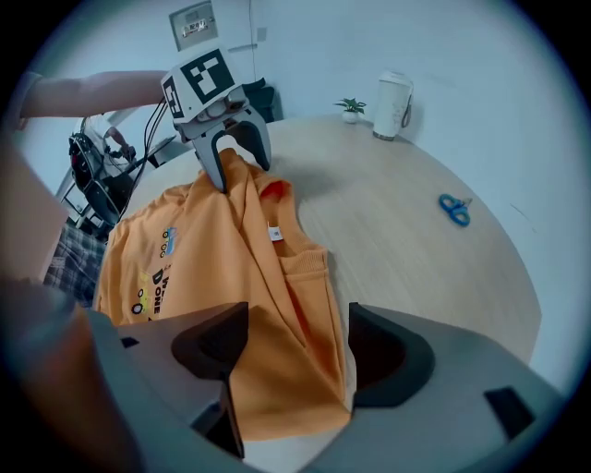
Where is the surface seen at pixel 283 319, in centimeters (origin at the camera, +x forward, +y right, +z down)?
(11.0, -1.1, 7.2)

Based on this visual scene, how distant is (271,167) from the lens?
266 millimetres

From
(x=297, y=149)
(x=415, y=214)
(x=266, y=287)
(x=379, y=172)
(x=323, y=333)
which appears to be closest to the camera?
(x=323, y=333)

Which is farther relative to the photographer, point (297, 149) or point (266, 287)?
point (297, 149)

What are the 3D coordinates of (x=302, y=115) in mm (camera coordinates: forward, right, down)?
(913, 42, -974)

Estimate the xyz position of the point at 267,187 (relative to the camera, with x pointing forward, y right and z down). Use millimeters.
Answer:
(194, -43, -70)

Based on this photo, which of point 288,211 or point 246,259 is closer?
point 246,259

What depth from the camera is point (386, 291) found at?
12.8 cm

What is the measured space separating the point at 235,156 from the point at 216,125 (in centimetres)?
7.0

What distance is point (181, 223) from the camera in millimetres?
202

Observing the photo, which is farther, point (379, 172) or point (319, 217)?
point (379, 172)

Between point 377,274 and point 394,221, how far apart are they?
0.088 meters

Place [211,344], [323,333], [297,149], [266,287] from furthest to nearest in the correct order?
[297,149], [266,287], [323,333], [211,344]

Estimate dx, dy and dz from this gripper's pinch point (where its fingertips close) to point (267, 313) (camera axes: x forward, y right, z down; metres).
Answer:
(0.005, -0.019, 0.015)

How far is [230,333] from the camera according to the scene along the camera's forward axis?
6.2 centimetres

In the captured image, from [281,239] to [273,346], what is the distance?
4.33 inches

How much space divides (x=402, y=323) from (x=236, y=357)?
9.3 centimetres

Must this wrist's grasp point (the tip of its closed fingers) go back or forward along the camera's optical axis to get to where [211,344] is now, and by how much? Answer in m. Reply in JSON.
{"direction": "back", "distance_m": 0.059}

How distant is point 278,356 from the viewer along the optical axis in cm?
9.4

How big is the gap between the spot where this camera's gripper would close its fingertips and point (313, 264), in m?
0.043

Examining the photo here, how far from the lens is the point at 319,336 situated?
10.5 centimetres

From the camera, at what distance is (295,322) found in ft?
0.354

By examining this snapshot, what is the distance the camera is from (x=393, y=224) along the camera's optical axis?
0.171 m

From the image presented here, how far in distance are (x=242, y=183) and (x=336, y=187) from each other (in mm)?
150

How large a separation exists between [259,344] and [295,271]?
8.1 cm

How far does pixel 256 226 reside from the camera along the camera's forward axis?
165 mm

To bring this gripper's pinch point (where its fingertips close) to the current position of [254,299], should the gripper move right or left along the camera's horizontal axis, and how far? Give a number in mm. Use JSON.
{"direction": "left", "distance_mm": 33}
